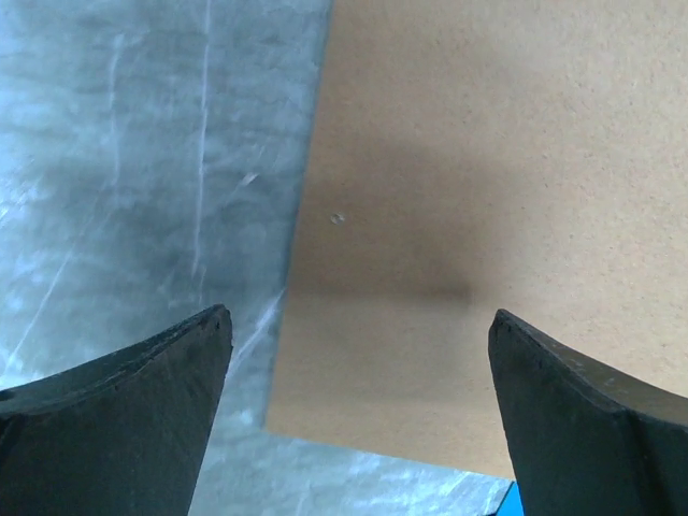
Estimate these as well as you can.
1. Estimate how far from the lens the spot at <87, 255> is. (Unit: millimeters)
Approximately 141mm
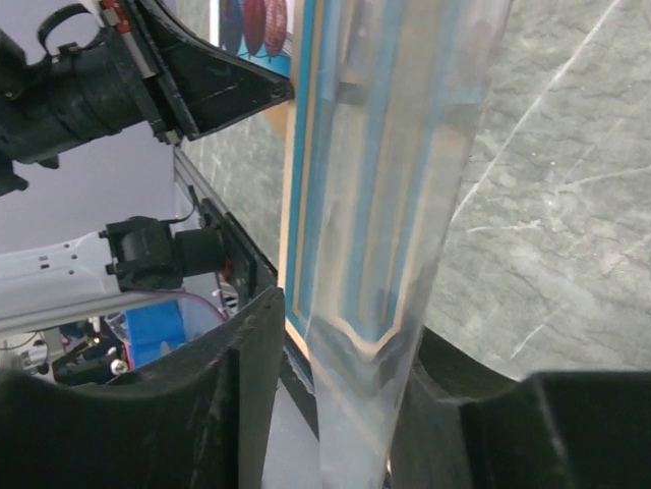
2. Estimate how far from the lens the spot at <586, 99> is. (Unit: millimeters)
Approximately 176mm
